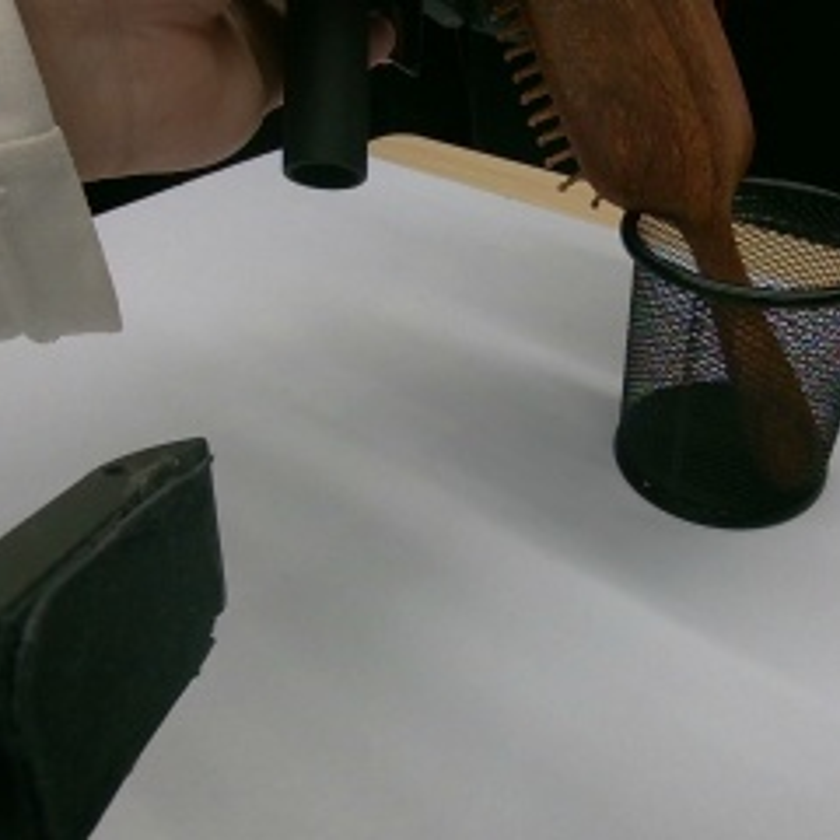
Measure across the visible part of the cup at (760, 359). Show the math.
Physical span ≈ 12.5 cm
Opposite edges: (758, 527), (764, 180)
Apparent span = √((764 − 758)² + (527 − 180)²) = 347 px
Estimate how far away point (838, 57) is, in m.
1.44
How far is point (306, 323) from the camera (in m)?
0.39
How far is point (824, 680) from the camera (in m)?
0.23
